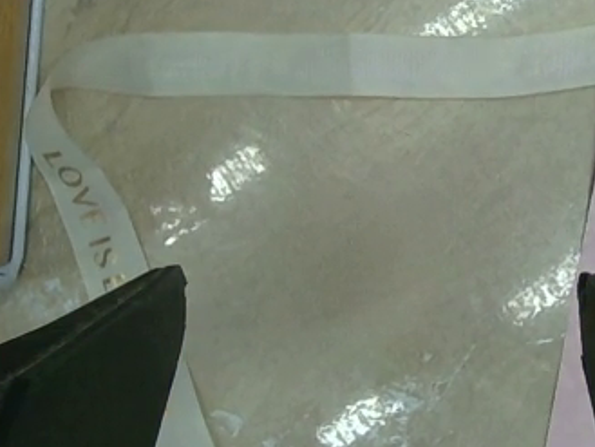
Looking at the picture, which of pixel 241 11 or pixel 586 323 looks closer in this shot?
pixel 586 323

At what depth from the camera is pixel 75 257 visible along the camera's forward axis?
0.962ft

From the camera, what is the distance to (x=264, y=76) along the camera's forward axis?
0.282 m

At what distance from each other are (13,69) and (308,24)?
0.110 m

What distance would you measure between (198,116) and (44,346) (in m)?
0.187

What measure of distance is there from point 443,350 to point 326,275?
0.185 ft

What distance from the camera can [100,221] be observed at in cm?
29.0

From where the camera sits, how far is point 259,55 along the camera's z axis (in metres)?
0.281

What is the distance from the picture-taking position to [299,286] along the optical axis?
0.287m

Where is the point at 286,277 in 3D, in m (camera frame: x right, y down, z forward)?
(-0.003, 0.021, 0.288)

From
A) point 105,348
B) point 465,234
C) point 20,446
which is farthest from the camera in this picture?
point 465,234

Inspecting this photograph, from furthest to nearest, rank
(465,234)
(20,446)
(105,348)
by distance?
(465,234), (105,348), (20,446)

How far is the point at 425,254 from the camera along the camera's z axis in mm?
282

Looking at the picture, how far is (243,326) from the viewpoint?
0.290m

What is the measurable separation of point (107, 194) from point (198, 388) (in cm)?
8.4

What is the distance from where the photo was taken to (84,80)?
0.286 m

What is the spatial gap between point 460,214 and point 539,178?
0.036 m

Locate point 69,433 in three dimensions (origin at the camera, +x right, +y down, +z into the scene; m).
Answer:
(-0.031, 0.029, 0.107)

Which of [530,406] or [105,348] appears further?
[530,406]

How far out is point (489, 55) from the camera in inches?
10.78

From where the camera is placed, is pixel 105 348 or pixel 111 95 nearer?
pixel 105 348

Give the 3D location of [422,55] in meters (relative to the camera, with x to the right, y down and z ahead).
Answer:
(0.050, -0.068, 0.276)

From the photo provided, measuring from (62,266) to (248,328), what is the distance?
0.076 metres
